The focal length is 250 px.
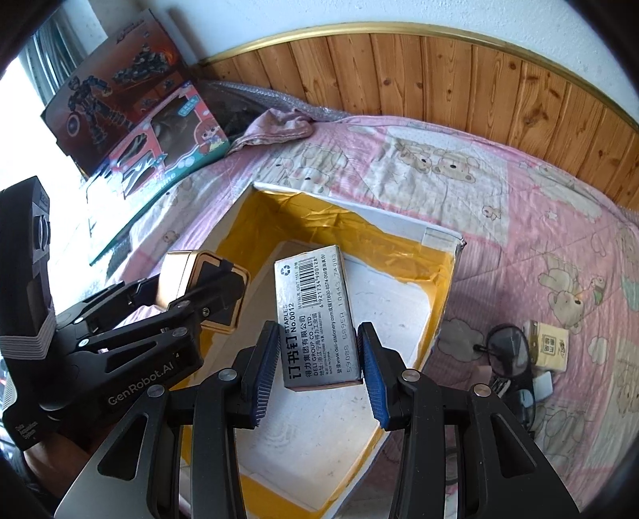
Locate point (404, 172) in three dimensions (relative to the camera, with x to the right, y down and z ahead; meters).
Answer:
(0.148, -0.153, 0.372)

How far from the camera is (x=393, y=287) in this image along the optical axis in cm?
28.7

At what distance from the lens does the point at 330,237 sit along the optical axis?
11.19 inches

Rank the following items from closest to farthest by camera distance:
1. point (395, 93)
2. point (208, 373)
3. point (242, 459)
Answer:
point (242, 459) < point (208, 373) < point (395, 93)

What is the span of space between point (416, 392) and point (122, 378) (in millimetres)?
103

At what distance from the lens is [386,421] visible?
0.07 metres

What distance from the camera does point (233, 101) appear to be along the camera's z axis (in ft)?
1.73

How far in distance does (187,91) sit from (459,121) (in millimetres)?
645

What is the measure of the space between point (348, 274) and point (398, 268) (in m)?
0.07

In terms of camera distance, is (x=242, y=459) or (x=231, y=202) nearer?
(x=242, y=459)

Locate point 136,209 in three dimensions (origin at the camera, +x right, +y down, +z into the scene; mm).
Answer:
(-408, -125, 442)

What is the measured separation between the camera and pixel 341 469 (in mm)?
198

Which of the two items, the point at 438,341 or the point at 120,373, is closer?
the point at 120,373

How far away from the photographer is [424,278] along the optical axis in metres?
0.25

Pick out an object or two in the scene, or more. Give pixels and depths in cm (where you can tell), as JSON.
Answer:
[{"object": "small tissue pack", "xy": [549, 351]}, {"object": "white box", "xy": [399, 288], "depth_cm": 28.5}, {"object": "pink bear-print quilt", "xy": [519, 192], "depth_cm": 30.2}]

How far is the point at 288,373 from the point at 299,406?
0.17 metres

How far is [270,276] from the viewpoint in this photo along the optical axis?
13.15 inches

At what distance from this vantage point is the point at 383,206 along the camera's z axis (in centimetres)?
35.1
